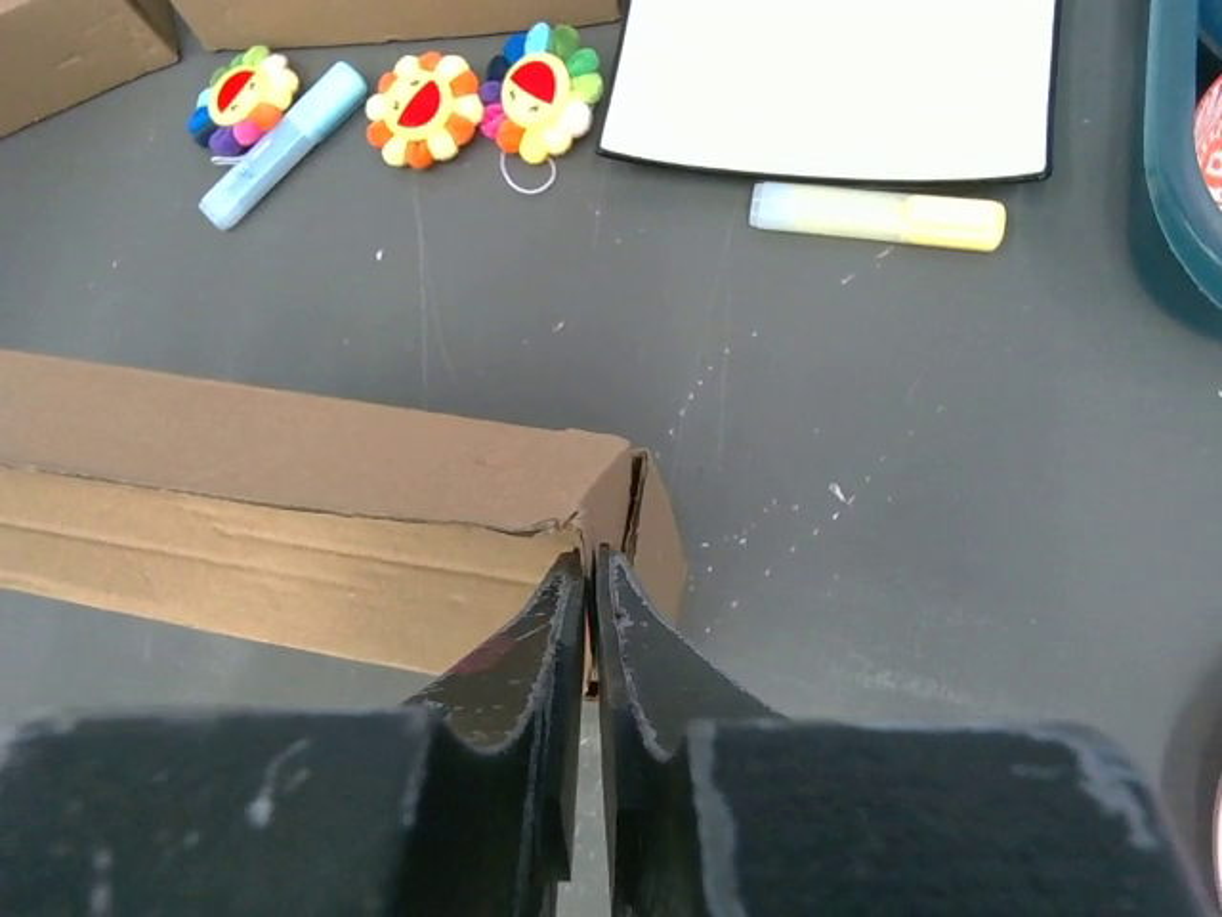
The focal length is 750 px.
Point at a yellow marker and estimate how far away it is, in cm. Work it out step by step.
Position in the image: (969, 224)
Endpoints: (752, 202), (1003, 228)
Apparent span = √((1003 - 752)² + (228 - 202)²) = 252 px
True span ≈ 11.6 cm
Depth = focal length · true span / apparent span = 750 · 11.6 / 252 = 34.5 cm
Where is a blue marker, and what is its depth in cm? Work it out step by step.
Position in the image: (337, 94)
Endpoints: (210, 220), (358, 73)
Apparent span = √((358 - 210)² + (220 - 73)²) = 209 px
True span ≈ 11.7 cm
Depth = focal length · true span / apparent span = 750 · 11.7 / 209 = 42.0 cm
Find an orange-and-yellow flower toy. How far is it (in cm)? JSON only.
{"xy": [426, 109], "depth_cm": 40.1}
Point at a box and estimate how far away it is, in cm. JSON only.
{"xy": [371, 533], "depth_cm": 16.5}
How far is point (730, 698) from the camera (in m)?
0.080
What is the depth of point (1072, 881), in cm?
3.0
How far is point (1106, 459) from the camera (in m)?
0.328
